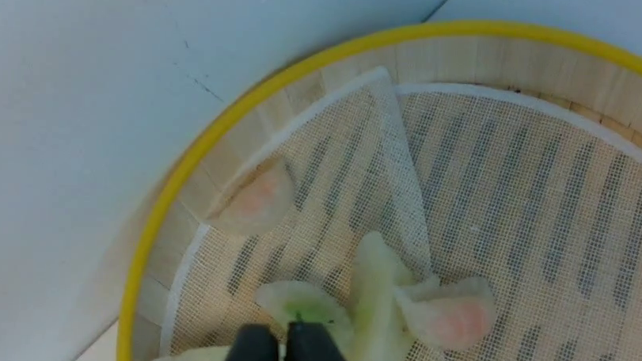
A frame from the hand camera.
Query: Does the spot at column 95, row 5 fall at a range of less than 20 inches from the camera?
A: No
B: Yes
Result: B
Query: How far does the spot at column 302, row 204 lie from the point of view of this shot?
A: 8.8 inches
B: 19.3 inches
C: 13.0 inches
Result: C
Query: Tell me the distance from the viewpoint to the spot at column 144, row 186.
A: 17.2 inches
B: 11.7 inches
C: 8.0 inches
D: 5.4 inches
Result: B
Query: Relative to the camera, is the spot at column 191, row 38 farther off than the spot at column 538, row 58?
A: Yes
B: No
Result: B
